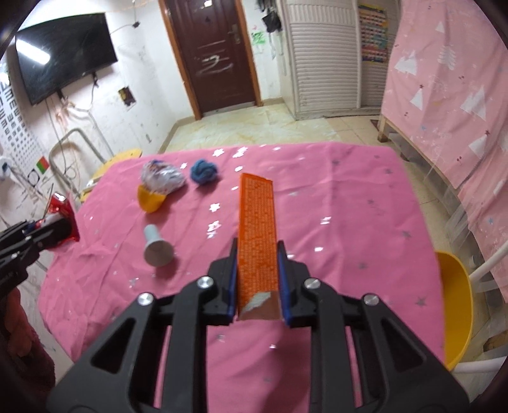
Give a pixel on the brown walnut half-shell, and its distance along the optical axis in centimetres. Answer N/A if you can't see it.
N/A
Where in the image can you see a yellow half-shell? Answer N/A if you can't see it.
(151, 199)
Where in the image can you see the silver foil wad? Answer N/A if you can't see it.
(162, 176)
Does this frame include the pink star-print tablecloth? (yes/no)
Yes
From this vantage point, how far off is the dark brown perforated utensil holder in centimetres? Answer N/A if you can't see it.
N/A
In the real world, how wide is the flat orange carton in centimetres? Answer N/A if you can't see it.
2.2
